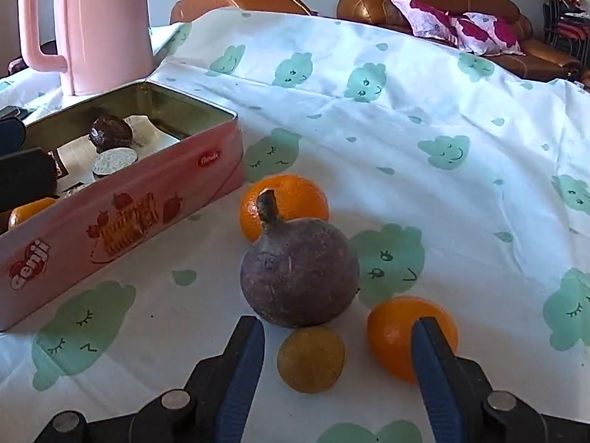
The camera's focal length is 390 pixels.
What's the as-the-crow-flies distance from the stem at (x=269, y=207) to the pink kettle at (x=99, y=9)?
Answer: 418 mm
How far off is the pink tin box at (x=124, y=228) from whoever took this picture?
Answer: 191 mm
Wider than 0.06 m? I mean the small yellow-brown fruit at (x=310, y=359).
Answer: No
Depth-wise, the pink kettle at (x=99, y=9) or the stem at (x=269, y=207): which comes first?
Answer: The stem
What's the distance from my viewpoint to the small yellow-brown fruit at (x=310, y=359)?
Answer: 138 mm
